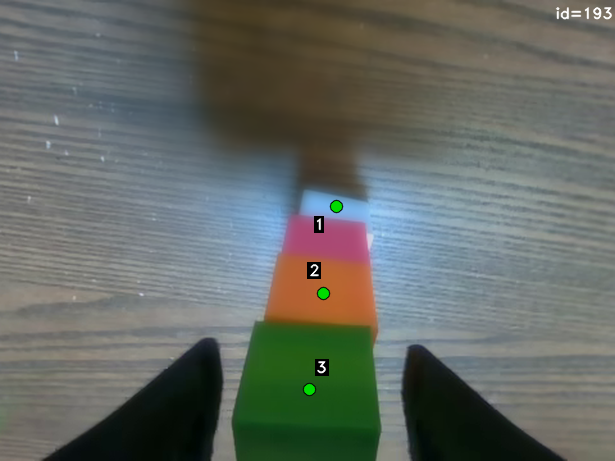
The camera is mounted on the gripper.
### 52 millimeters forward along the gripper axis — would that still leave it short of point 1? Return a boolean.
true

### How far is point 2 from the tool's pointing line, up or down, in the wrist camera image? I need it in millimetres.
up: 13

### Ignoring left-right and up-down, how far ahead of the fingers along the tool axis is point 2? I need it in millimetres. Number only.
10

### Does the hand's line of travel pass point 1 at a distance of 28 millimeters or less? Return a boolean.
true

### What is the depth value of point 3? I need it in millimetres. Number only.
77

